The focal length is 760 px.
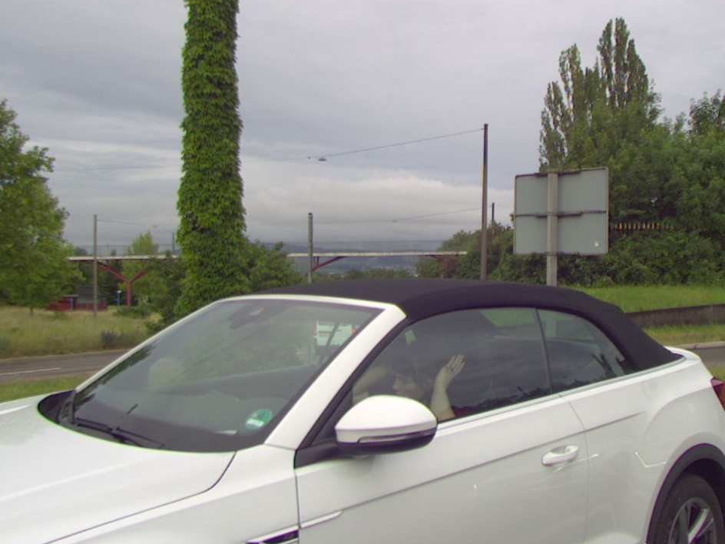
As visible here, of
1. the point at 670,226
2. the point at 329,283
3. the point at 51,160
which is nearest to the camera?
the point at 329,283

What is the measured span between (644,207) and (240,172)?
83.1ft

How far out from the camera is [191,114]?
577 inches

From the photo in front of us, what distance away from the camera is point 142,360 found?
3297mm

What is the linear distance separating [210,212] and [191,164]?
36.3 inches

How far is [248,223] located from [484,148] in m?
29.5

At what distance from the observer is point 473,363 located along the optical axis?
4.07m

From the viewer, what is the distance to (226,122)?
14.6 metres

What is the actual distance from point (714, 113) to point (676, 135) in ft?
10.1

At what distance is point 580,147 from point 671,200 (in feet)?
25.0

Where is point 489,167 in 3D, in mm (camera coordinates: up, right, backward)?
(5657, 7206, -42706)

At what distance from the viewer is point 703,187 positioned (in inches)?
1246

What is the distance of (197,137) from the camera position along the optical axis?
47.4 ft

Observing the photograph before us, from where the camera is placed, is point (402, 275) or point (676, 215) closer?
point (402, 275)

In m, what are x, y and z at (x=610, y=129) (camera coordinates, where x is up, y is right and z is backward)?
(6.88, 12.45, -37.63)

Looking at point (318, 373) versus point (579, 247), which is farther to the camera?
point (579, 247)

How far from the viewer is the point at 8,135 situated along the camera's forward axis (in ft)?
107

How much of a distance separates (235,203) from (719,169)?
2491 cm

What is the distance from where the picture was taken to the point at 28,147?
103 ft

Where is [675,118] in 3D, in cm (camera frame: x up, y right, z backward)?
(790, 1683, -4012)

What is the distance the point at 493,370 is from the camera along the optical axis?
3978 mm

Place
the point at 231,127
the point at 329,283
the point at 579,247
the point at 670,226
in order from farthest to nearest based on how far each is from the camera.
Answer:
the point at 670,226 > the point at 231,127 > the point at 579,247 > the point at 329,283

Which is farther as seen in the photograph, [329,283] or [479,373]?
[479,373]
